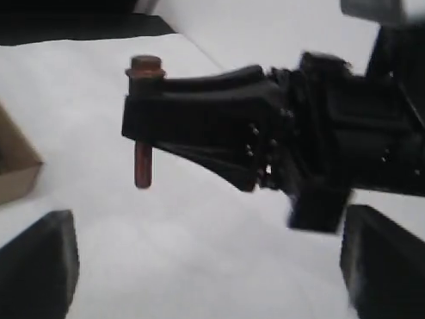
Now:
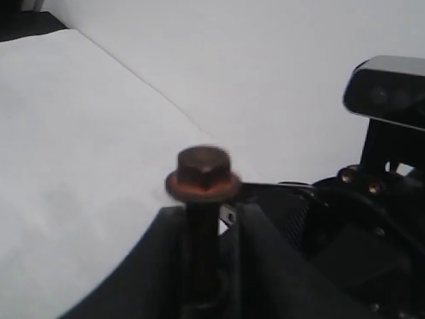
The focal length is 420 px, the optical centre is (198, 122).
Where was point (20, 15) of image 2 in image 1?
[134, 15]
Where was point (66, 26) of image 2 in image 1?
[173, 29]
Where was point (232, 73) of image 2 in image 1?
hidden
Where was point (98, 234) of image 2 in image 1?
[202, 230]
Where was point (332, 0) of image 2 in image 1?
out of view
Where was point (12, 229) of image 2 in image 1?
[129, 212]
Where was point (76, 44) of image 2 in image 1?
[182, 48]
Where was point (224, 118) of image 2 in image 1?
hidden
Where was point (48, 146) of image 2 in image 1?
hidden
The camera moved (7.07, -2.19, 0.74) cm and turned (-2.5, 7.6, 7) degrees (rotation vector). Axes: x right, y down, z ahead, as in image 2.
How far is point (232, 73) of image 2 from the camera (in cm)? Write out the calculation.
In image 1: hidden, so can't triangulate
Depth: about 72.1 cm
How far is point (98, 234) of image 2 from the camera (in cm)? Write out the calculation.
In image 1: (202, 230)
Lens distortion: small
With the camera's turn undone = (202, 230) rotated by (2.5, -7.6, -7) degrees = (158, 213)
Disparity in x = 158 - 98 = 60 px
Pixels from centre = 158 - 198 = -40 px
Depth = (focal length * move right - pixels from centre * move ahead) / disparity = (420 * 7.07 - (-40) * 0.74) / 60 = (2969.4 - (-29.6)) / 60 = 2999 / 60 = 50.0 cm
